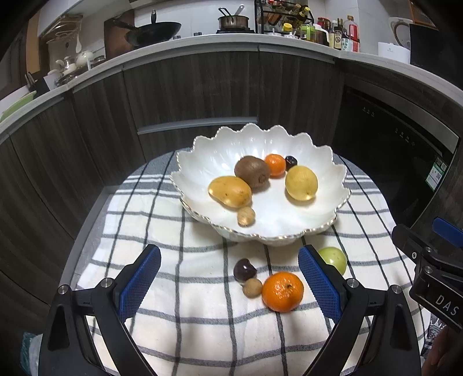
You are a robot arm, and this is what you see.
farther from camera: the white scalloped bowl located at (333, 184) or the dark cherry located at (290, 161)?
the dark cherry

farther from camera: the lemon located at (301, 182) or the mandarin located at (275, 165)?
the mandarin

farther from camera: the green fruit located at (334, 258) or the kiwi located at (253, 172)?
the kiwi

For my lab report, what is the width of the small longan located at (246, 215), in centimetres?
approximately 2.6 centimetres

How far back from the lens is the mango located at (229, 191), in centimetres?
approximately 26.3 centimetres

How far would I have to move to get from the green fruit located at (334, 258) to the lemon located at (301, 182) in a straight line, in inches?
approximately 4.9 inches

